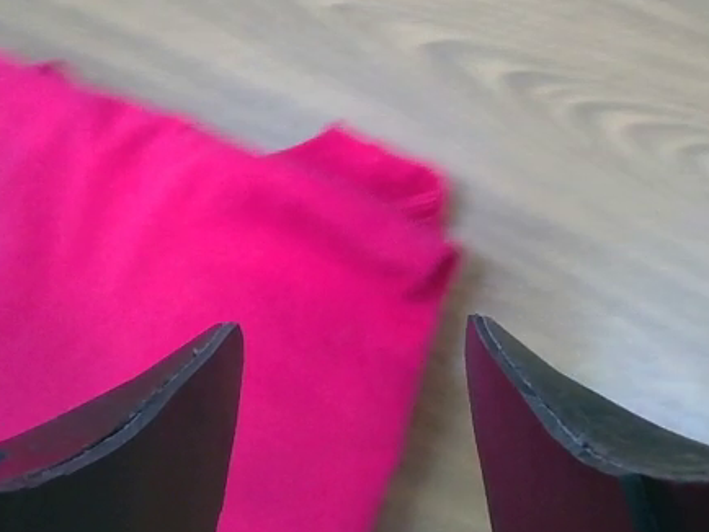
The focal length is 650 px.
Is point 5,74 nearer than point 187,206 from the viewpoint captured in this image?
No

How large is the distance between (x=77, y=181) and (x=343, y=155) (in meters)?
0.112

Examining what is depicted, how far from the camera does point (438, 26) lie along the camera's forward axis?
25.7 cm

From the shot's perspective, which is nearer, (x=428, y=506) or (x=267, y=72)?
(x=428, y=506)

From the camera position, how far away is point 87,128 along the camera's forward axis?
0.888 ft

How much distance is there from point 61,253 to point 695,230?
9.56 inches

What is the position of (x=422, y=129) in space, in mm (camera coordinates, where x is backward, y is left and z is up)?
(-254, -27, 54)

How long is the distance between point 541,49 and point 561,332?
10.9 centimetres

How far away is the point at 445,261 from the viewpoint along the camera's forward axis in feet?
0.711

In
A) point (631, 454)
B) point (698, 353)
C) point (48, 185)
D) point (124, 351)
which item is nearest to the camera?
point (631, 454)

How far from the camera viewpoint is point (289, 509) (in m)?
0.222

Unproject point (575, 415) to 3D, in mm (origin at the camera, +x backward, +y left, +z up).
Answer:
(-87, -30, -20)

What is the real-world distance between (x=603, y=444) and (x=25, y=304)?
24.1 centimetres

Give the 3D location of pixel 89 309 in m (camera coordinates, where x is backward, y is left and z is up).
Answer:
(-0.251, 0.102, -0.017)

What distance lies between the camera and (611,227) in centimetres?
23.1

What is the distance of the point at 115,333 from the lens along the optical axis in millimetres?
246

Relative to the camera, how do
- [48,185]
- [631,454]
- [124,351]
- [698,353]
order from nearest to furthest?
[631,454], [698,353], [124,351], [48,185]

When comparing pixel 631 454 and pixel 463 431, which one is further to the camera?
pixel 463 431

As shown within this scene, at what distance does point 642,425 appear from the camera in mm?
84

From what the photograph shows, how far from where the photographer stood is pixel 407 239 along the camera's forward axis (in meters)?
0.218

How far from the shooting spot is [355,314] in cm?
22.9

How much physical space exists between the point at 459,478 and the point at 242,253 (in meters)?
0.115

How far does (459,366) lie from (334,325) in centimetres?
5.0
